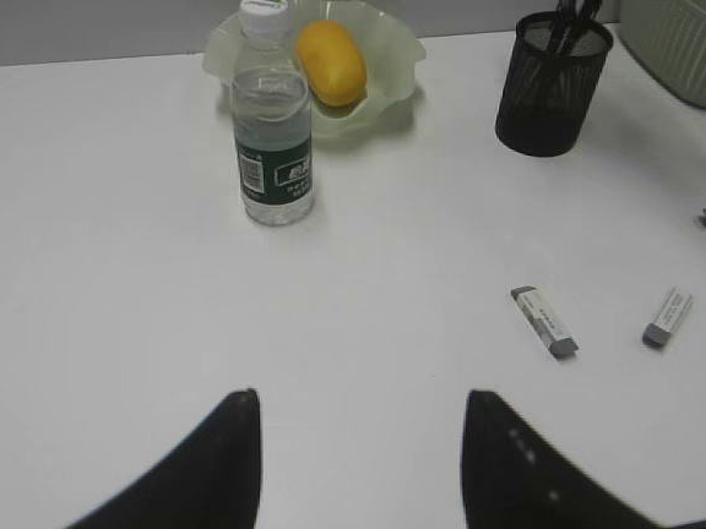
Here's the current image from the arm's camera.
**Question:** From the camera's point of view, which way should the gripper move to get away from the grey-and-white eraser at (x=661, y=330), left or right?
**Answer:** left

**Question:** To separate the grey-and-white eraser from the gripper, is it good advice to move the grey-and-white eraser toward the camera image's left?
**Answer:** no

